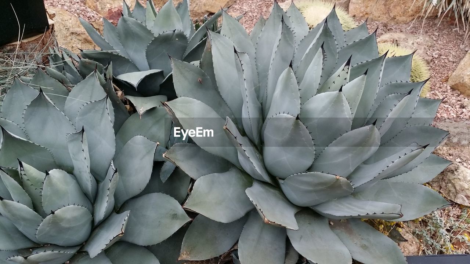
the tan boulder at (410, 43) depth (from camera) = 2.08 metres
true length of the succulent leaf at (407, 198) = 0.23 metres
